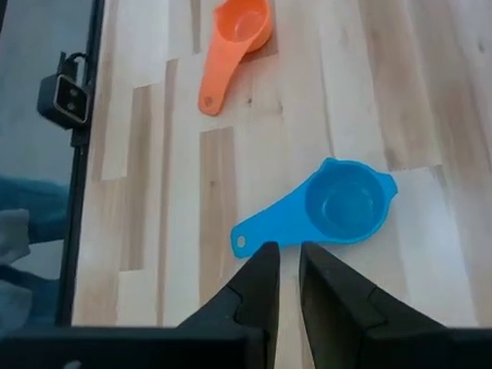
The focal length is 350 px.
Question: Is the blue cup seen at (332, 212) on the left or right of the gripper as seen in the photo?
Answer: Right, judging by the image.

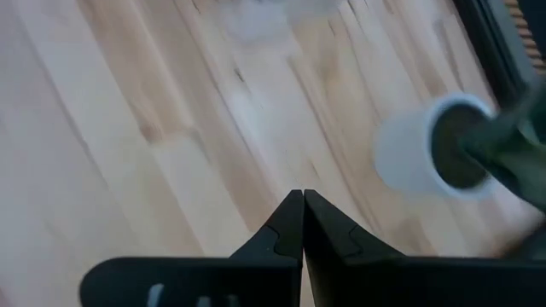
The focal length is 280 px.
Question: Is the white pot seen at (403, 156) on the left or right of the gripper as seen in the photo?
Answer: Right, judging by the image.

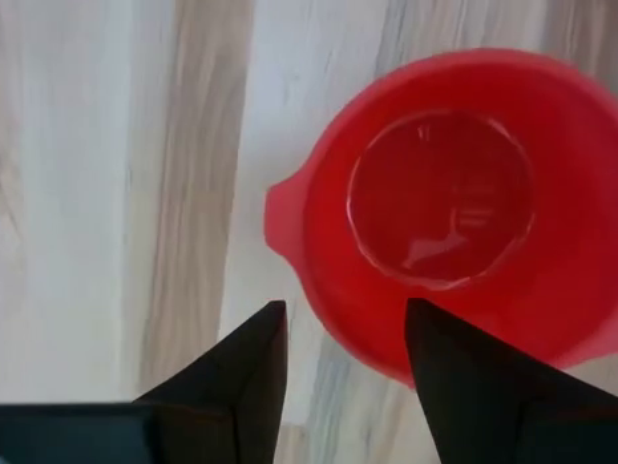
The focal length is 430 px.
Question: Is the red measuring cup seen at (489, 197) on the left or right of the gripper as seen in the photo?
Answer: Right, judging by the image.

